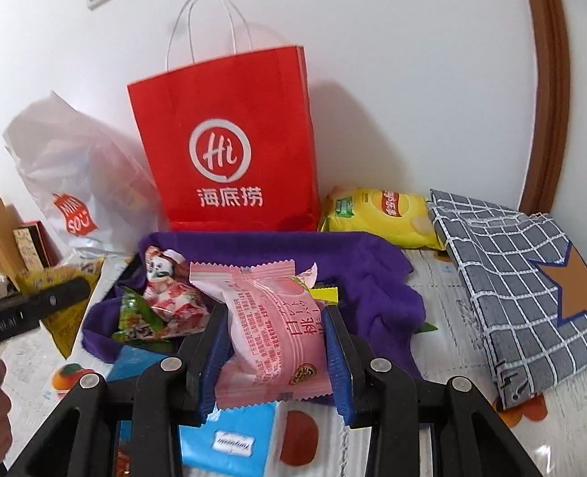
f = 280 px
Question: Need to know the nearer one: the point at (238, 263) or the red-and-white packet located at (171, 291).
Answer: red-and-white packet located at (171, 291)

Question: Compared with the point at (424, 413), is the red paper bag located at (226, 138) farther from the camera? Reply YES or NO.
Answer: YES

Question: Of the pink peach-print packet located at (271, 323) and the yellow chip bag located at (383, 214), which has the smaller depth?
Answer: pink peach-print packet

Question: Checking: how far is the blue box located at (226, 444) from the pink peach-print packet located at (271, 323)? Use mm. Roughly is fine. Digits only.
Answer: 117

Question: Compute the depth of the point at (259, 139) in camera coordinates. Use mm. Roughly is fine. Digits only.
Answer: 307

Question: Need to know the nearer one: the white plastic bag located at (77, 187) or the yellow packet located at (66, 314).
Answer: yellow packet

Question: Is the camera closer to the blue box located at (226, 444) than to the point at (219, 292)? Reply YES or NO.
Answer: NO

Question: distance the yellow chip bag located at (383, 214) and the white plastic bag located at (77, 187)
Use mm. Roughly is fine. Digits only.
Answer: 455

